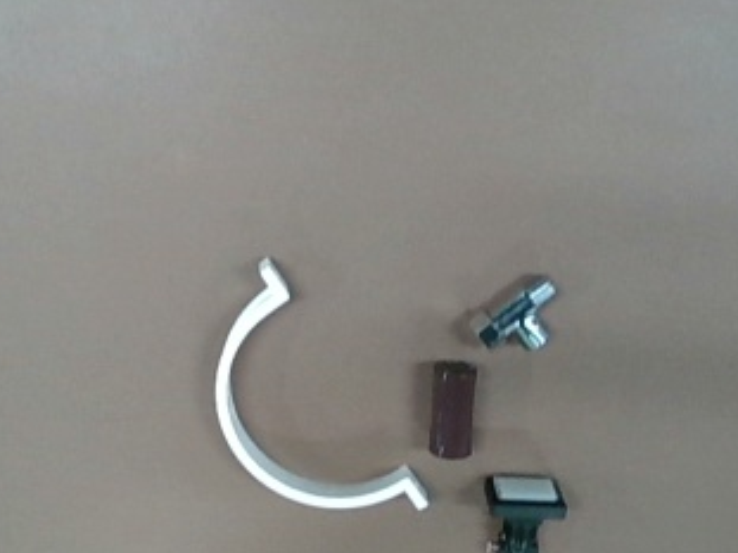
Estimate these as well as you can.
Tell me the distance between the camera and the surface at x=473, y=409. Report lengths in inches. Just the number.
24.5

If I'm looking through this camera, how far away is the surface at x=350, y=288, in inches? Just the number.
24.4

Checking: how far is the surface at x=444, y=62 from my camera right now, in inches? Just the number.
23.2

